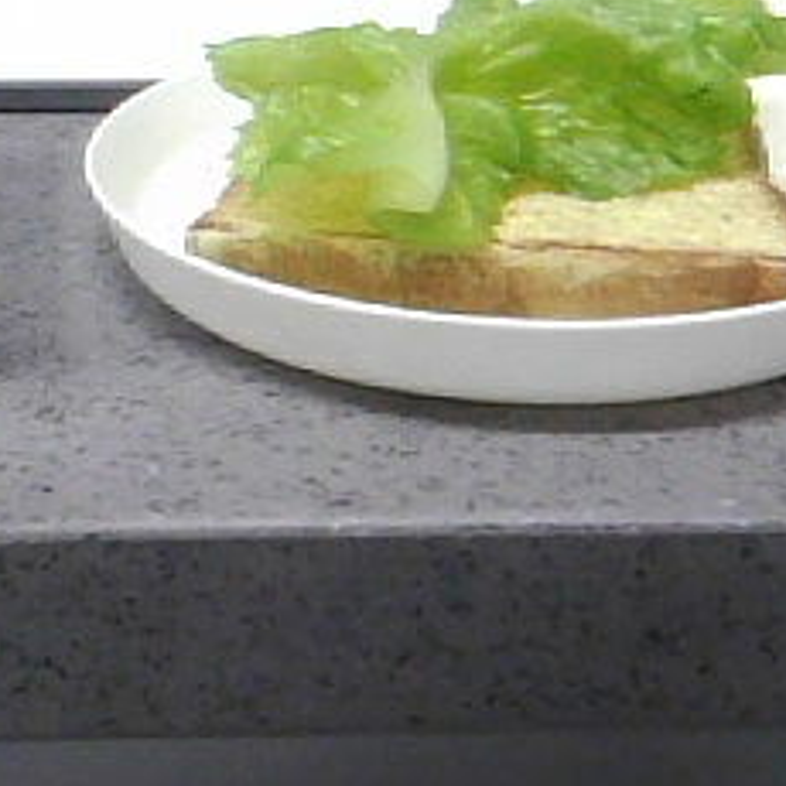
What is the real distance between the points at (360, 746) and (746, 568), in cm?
8.0
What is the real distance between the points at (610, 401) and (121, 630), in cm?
8.9
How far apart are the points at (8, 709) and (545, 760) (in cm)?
9.8
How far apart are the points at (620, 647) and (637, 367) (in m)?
0.05
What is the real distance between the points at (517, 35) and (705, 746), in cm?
14.5
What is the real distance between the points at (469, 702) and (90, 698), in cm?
6.1
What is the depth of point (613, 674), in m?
0.27
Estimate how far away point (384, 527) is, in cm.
26.3
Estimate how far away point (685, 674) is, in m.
0.27
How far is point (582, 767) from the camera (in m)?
0.30
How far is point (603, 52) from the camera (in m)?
0.34
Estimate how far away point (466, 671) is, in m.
0.27
